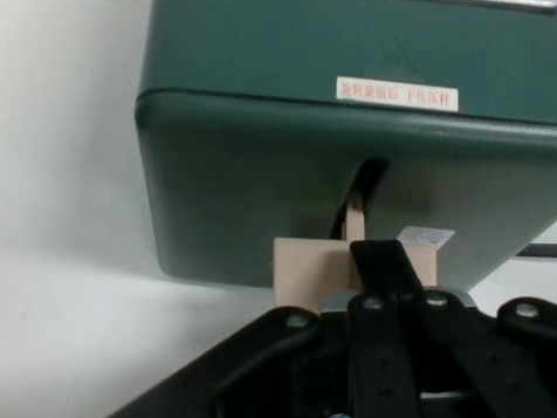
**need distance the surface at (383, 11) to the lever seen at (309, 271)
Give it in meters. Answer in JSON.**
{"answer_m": 0.076}

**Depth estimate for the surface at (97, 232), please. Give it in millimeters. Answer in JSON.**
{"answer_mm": 339}

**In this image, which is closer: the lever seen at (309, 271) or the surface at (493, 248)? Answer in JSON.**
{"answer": "lever seen at (309, 271)"}

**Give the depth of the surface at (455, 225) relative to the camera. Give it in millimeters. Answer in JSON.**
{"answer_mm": 232}

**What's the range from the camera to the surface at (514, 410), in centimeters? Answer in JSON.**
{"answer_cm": 10.6}

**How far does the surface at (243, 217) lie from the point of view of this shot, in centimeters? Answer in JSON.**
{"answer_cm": 24.0}

